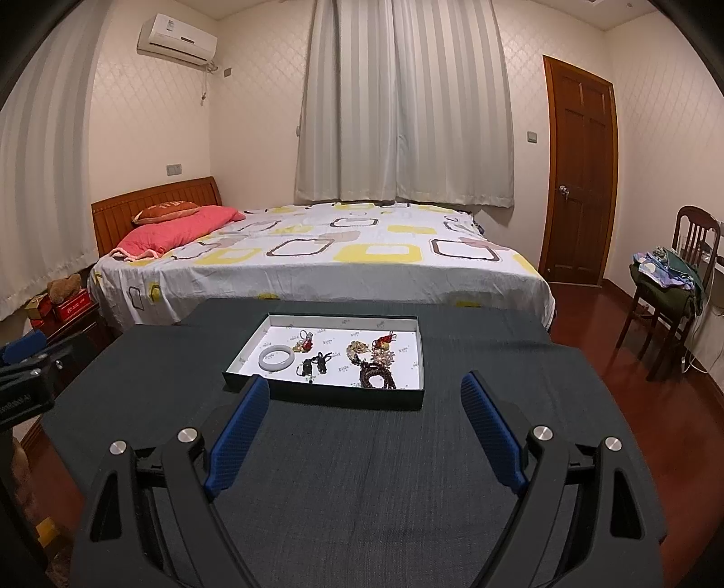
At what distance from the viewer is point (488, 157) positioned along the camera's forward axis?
1.683 metres

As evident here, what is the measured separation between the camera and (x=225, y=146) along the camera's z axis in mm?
1948

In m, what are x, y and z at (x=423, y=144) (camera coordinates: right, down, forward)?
(0.416, -1.145, 1.716)

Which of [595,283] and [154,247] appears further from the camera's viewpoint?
[595,283]

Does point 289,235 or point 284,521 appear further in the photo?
point 289,235

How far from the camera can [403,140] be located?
175.3cm

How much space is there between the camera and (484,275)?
0.695 m

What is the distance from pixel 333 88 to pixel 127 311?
1994 millimetres

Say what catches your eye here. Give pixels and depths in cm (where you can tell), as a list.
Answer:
- tray [414,357]: 49.0 cm
- table [353,475]: 28.8 cm
- bangle [276,357]
- bed [316,253]: 87.7 cm

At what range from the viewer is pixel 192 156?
69.80 inches

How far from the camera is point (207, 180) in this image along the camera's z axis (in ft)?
6.538

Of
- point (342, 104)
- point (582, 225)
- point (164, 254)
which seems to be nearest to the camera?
point (164, 254)

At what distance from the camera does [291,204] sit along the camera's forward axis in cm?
213.6

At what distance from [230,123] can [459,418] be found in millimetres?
2659

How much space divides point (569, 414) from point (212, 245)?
4.519ft

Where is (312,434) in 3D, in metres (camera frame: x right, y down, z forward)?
(-0.073, 0.178, 0.346)

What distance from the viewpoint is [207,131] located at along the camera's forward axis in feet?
6.142

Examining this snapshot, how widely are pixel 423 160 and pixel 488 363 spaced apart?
175.2 cm
